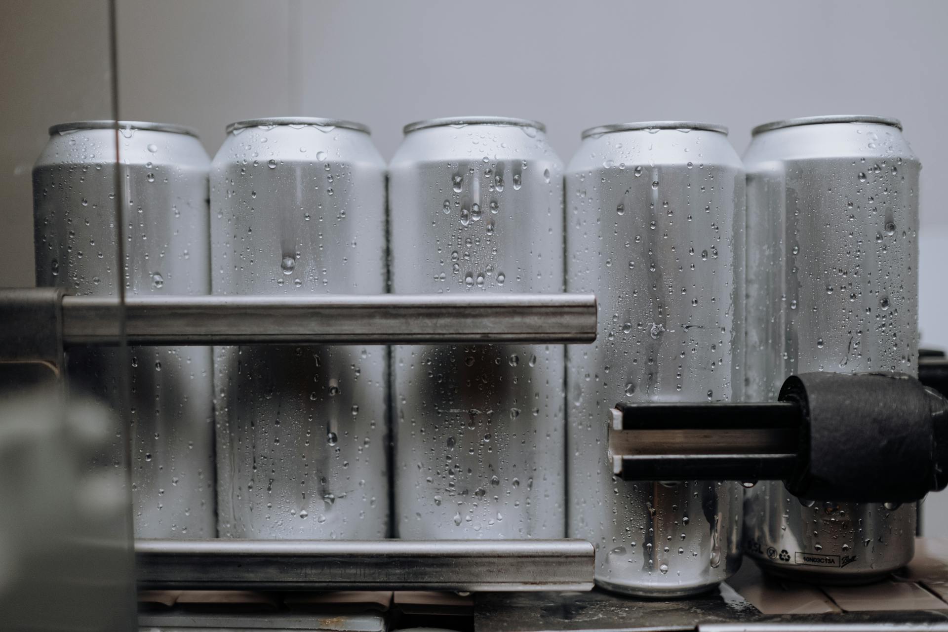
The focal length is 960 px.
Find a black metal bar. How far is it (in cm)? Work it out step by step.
Pixel: (710, 415)
Edges: (623, 415), (799, 415)
Size in pixels = 799 - 623 = 176 px
Real size ≈ 6.1 cm
Distance = focal length * real size / size in pixels = 960 * 6.1 / 176 = 33.3 cm
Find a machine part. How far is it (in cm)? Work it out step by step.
Pixel: (332, 317)
Edges: (0, 294), (592, 317)
Size in pixels = sqrt((592 - 0)^2 + (317 - 294)^2) = 592 px
Real size ≈ 21.2 cm
Distance = focal length * real size / size in pixels = 960 * 21.2 / 592 = 34.4 cm
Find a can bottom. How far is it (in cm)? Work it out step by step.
Pixel: (825, 576)
Edges: (760, 569), (900, 567)
Size in pixels = sqrt((900 - 760)^2 + (569 - 567)^2) = 140 px
Real size ≈ 5.5 cm
Distance = focal length * real size / size in pixels = 960 * 5.5 / 140 = 37.7 cm
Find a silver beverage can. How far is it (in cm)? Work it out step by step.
Pixel: (653, 341)
Edges: (653, 595), (661, 121)
Size in pixels = sqrt((661 - 653)^2 + (595 - 121)^2) = 474 px
Real size ≈ 18.1 cm
Distance = focal length * real size / size in pixels = 960 * 18.1 / 474 = 36.7 cm
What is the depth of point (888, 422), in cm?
33.3
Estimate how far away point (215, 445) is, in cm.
38.6
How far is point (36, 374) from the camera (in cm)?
28.8
